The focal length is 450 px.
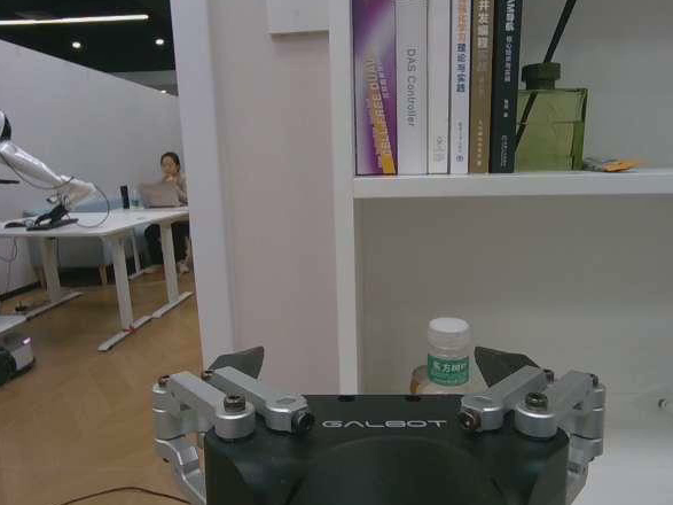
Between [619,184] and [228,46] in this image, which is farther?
[228,46]

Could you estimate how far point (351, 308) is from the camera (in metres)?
0.44

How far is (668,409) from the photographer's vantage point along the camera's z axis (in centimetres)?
62.5

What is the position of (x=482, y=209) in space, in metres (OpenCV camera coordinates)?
(0.211, -0.062, 0.649)

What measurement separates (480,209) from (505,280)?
11.4 centimetres

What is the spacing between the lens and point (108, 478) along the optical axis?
5.451ft

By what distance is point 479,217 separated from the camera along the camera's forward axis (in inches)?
25.67

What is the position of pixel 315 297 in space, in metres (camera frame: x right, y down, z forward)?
(-0.032, 0.071, 0.705)

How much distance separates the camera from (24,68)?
3.79 meters

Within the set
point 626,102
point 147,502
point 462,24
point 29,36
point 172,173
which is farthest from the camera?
point 29,36

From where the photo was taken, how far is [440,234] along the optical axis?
2.174 feet

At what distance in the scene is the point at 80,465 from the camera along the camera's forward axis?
1.73 meters

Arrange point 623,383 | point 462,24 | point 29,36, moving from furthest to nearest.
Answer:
point 29,36 → point 623,383 → point 462,24

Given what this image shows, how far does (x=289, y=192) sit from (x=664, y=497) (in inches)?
23.18

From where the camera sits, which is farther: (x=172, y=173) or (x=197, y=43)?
(x=172, y=173)

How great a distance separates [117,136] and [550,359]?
196.17 inches

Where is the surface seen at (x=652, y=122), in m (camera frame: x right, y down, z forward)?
(0.434, -0.179, 0.604)

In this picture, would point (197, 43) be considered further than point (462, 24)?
Yes

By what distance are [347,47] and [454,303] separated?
0.42 metres

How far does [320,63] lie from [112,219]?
3098 mm

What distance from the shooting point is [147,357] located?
8.574 feet

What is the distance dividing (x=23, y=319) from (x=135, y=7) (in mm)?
4064

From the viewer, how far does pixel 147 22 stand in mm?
5120
